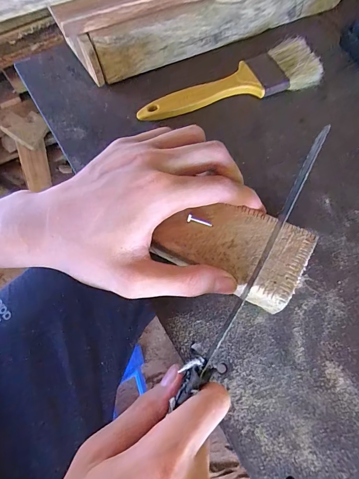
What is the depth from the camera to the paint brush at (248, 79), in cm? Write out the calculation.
Edge pixels: (136, 113), (323, 66)
Physical size across the line of sight: about 18.1 cm
Size in pixels = sqrt((323 - 136)^2 + (113 - 66)^2) = 193 px
Focal length: about 310 px
Distance = focal length * physical size / size in pixels = 310 * 18.1 / 193 = 29.1 cm
